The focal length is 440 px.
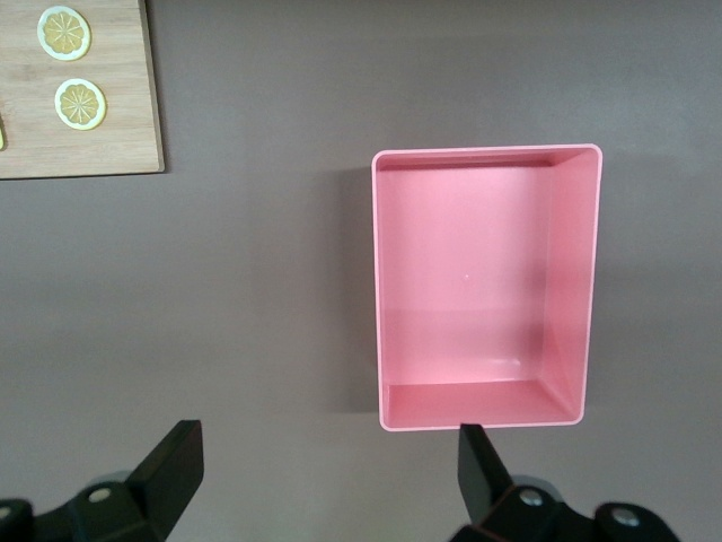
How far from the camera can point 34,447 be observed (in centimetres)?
63.2

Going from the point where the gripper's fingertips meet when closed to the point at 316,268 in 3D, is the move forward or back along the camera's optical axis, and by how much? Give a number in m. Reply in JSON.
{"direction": "forward", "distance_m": 0.413}

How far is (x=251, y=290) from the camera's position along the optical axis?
1.915 feet

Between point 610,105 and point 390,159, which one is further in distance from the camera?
point 610,105

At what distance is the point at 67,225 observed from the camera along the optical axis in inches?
22.29

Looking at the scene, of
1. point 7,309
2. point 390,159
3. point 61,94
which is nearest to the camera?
point 390,159

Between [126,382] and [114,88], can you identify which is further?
[126,382]

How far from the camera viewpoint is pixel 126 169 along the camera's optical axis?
0.54 metres

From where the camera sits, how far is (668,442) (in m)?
0.63

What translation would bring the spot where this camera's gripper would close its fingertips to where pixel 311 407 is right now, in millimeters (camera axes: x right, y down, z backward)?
(-63, 130, -454)

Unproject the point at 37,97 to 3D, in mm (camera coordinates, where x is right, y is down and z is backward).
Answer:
(-394, -211, -522)

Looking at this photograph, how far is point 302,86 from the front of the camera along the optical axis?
0.53 metres

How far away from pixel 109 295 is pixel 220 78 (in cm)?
32.1

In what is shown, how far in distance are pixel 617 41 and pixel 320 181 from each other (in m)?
0.40

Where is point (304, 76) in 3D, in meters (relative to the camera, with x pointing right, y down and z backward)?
(-0.073, -0.239, -0.529)

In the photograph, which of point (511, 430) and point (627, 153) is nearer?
point (627, 153)

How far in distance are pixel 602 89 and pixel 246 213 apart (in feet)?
1.54

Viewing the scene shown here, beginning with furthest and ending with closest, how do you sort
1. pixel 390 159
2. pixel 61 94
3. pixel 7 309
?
pixel 7 309 → pixel 61 94 → pixel 390 159

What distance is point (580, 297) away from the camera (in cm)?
50.0

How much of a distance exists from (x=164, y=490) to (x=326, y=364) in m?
0.49

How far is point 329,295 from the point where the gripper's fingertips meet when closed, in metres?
0.42

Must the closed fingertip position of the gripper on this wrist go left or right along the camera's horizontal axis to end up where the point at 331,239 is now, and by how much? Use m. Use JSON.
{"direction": "left", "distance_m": 0.032}

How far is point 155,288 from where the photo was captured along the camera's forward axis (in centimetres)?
58.4

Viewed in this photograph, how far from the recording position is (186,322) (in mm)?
593

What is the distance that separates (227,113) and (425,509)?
622 mm

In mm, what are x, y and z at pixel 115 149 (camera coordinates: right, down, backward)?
(-307, -153, -537)

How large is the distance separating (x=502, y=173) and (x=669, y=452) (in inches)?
18.83
